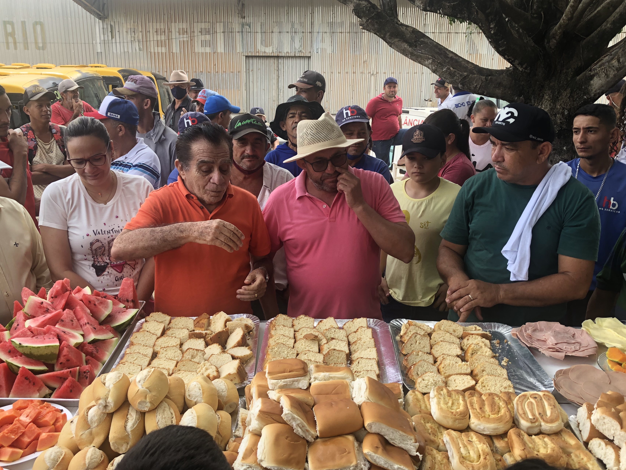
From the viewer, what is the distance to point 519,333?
9.70 feet

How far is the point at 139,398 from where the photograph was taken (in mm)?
1800

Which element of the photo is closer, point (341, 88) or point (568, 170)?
point (568, 170)

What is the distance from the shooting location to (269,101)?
21605mm

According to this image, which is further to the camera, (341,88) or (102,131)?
(341,88)

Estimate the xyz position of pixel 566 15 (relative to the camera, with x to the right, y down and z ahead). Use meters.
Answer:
(2.50, -2.16, 5.06)

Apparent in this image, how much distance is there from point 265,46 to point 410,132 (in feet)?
60.7

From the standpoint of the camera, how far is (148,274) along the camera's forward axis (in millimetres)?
3516

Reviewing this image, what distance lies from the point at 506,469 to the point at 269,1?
22123mm

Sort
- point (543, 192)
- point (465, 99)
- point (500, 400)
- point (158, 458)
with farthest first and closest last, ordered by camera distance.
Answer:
point (465, 99)
point (543, 192)
point (500, 400)
point (158, 458)

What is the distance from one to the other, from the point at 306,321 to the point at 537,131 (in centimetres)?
189

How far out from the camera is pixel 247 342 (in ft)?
9.26

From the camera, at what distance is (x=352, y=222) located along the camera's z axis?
3328 mm

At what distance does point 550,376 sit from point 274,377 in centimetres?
150

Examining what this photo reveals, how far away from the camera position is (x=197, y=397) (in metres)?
1.99

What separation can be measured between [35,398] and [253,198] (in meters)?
1.77

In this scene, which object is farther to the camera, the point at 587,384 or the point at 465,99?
the point at 465,99

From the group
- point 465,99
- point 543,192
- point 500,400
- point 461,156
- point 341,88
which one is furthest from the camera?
point 341,88

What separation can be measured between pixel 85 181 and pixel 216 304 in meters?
1.33

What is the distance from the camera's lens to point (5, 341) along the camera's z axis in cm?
250

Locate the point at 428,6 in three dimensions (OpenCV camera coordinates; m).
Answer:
(1.18, -2.33, 5.19)

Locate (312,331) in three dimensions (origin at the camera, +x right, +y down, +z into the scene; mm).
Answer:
(-5, 570, 2924)

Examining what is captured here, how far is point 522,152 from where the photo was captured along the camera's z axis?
3.29 meters
